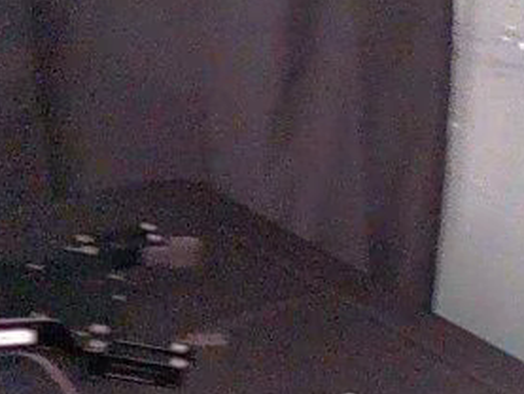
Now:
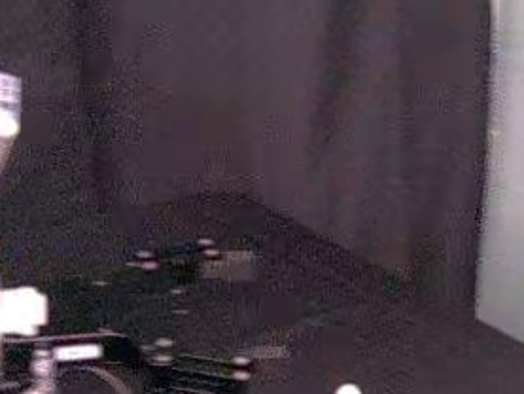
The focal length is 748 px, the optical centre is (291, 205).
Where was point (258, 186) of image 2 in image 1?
[217, 176]
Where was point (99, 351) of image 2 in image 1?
[33, 336]
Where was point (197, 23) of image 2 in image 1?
[156, 8]
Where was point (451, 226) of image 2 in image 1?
[410, 219]
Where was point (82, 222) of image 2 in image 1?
[35, 208]
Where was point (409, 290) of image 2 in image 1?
[363, 281]
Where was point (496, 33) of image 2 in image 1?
[458, 26]
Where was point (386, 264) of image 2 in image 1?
[346, 256]
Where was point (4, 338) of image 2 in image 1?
out of view
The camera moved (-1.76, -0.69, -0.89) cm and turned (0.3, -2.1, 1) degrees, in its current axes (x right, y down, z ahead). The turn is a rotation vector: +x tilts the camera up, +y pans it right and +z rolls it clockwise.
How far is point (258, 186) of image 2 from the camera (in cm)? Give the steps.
Match in image 1: (217, 176)
Lens distortion: small
With the camera's turn undone = (217, 176) rotated by (-0.3, 2.1, -1) degrees = (244, 181)
Disparity in x = 244 − 258 = -14 px
Pixels from centre = 244 − 291 = -47 px
Depth = (focal length × move right − pixels from centre × move ahead) / disparity = (748 × (-1.76) − (-47) × (-0.89)) / (-14) = (-1316.48 − 41.83) / (-14) = -1358.31 / (-14) = 97.0 cm
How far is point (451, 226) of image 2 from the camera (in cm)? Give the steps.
Match in image 1: (410, 219)
Lens distortion: small
With the camera's turn undone = (410, 219) rotated by (-0.3, 2.1, -1) degrees = (439, 221)
Disparity in x = 439 − 451 = -12 px
Pixels from centre = 439 − 291 = 148 px
Depth = (focal length × move right − pixels from centre × move ahead) / disparity = (748 × (-1.76) − 148 × (-0.89)) / (-12) = (-1316.48 − (-131.72)) / (-12) = -1184.76 / (-12) = 98.7 cm
